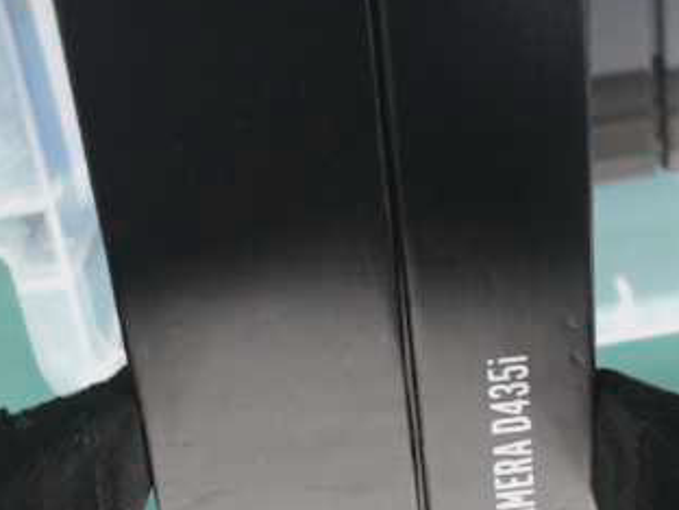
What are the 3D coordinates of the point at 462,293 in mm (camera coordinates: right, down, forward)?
(13, 4, 149)

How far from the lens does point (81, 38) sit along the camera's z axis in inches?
5.43

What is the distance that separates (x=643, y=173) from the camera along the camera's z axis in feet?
1.250

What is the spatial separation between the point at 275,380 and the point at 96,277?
20.1 centimetres

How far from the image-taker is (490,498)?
0.158 meters

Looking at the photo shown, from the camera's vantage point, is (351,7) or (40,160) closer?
(351,7)

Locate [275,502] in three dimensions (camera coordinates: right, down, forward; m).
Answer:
(-0.007, 0.028, 0.158)

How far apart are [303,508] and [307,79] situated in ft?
0.164

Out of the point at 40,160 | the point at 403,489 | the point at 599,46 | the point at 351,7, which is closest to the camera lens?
the point at 351,7

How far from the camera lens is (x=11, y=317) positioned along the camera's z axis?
50.0 cm

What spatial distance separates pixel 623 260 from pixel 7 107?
159 mm

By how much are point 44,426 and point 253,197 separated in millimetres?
32

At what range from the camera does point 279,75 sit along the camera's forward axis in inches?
5.50

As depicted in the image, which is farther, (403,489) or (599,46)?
(599,46)

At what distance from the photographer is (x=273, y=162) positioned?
14.3cm

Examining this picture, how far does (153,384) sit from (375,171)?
0.113 feet

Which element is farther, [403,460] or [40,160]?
[40,160]

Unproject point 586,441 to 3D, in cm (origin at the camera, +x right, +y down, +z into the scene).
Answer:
(2.8, 2.1, 15.5)

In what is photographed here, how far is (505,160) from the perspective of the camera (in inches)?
5.64

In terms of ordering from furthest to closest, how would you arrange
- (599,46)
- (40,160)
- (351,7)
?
(599,46) > (40,160) > (351,7)

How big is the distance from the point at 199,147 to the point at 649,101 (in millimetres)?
252

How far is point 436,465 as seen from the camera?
15.6 centimetres

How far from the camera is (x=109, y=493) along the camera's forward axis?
0.477 feet
